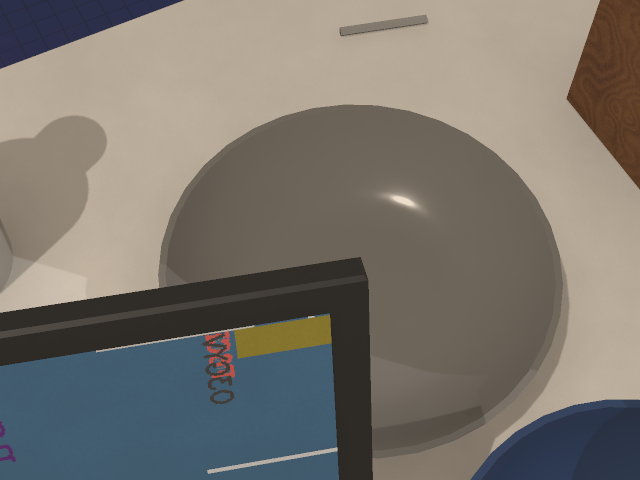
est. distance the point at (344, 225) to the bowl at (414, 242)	3.3 centimeters.
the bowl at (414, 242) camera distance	48.9 centimeters.
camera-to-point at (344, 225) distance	49.3 centimeters.
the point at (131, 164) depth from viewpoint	51.3 centimeters.
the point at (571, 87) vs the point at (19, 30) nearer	The point at (571, 87).
